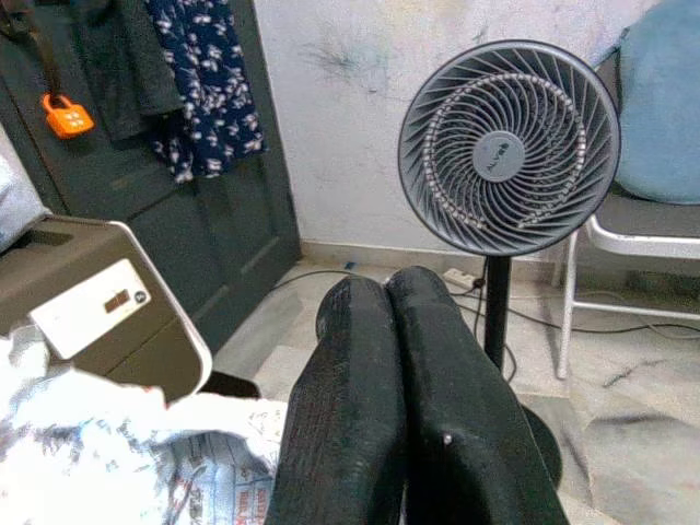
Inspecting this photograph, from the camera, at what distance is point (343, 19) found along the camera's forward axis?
1222 mm

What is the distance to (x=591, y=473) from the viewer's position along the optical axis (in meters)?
0.860

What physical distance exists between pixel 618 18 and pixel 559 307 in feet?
2.370

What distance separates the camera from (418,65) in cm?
121.4

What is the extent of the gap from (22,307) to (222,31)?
0.938 meters

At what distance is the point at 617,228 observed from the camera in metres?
0.897

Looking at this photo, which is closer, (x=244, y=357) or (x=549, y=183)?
(x=549, y=183)

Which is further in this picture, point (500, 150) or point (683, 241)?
point (683, 241)

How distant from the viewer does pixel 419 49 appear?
1196 mm

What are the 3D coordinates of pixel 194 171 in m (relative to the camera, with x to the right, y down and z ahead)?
(-0.368, -0.213, 1.052)

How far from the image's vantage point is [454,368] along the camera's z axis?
6.5 centimetres

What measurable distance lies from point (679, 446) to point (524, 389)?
294mm

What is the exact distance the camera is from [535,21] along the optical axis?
1.074 m

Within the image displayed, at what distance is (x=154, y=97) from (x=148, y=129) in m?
0.110

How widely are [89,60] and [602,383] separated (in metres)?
1.267

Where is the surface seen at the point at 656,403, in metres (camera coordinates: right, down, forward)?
(0.660, 0.304, 0.960)

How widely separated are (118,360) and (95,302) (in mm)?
57

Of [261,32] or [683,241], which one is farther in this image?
[261,32]

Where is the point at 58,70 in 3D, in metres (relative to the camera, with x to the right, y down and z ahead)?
(-0.520, -0.341, 0.794)

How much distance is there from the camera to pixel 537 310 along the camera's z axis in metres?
1.245

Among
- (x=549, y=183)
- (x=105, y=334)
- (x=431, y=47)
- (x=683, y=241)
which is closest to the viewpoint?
(x=105, y=334)

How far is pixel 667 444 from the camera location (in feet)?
2.912

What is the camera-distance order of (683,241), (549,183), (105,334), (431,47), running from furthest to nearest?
1. (431,47)
2. (683,241)
3. (549,183)
4. (105,334)
